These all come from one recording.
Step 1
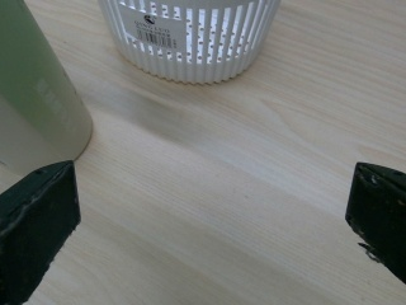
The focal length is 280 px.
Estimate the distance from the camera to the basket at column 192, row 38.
approximately 0.201 m
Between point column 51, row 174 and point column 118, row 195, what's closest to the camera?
point column 51, row 174
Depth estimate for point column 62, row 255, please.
approximately 0.188 m
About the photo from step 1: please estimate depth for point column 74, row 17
approximately 0.286 m
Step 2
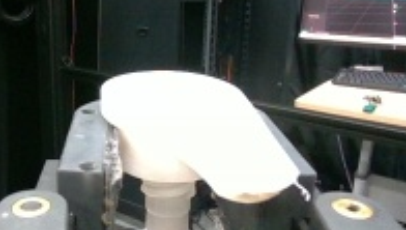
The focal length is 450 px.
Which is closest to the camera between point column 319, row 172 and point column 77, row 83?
point column 77, row 83
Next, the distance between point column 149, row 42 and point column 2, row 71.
approximately 0.567 m
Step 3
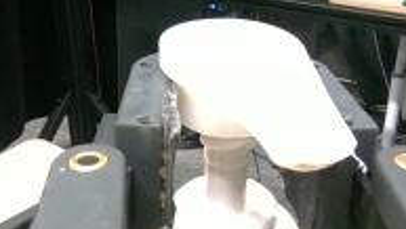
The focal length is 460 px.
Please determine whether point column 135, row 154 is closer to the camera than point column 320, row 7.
yes
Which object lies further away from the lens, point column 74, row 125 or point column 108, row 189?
point column 74, row 125
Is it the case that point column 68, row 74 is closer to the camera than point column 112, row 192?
no
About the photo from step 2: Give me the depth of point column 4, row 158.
approximately 1.663 m
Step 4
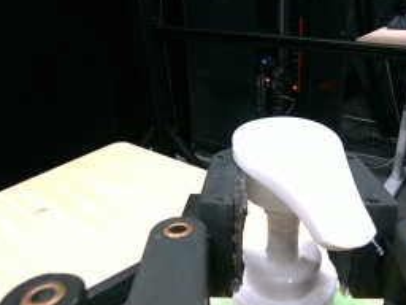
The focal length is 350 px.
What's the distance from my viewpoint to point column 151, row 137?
approximately 1.704 m
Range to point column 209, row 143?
approximately 1.781 m
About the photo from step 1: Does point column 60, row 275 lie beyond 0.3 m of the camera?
no
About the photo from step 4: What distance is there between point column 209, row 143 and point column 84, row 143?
approximately 0.582 m
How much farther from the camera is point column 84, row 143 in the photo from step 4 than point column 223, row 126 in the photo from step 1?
1.346 m
